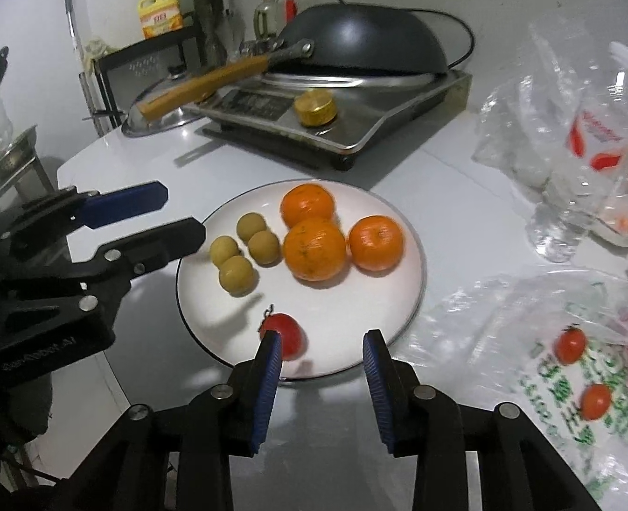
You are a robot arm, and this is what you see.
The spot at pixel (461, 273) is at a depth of 8.6 inches.
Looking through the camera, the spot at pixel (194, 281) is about 7.8 inches away.
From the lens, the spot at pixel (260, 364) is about 3.7 inches away.
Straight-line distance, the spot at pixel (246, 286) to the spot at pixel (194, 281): 1.6 inches.
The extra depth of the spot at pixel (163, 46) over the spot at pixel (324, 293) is 17.5 inches.
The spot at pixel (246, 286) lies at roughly 7.8 inches from the camera.
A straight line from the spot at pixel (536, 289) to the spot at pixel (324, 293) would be 5.7 inches long.
